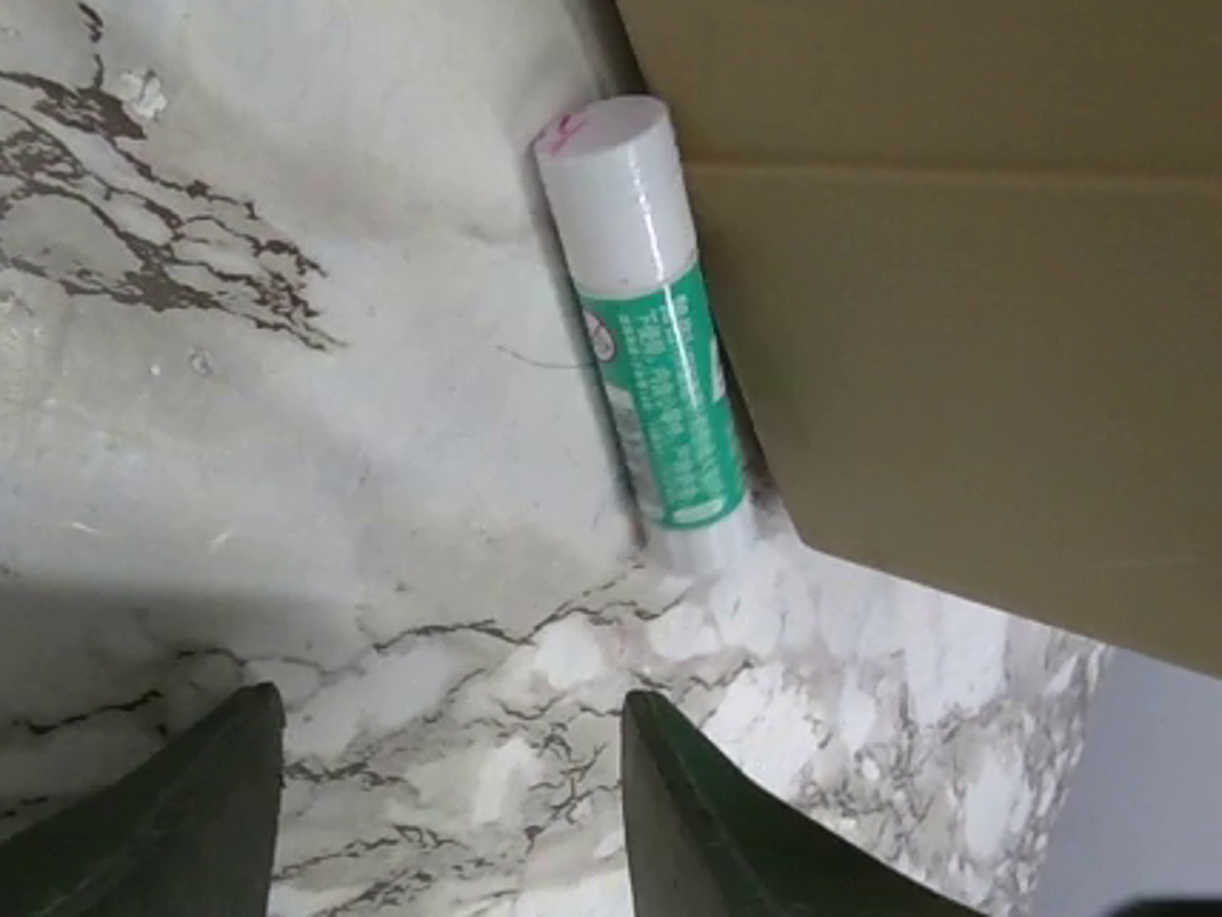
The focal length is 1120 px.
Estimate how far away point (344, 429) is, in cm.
15.2
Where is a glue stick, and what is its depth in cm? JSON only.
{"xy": [609, 158], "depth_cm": 15.7}
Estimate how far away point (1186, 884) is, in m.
0.561
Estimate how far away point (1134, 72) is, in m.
0.117
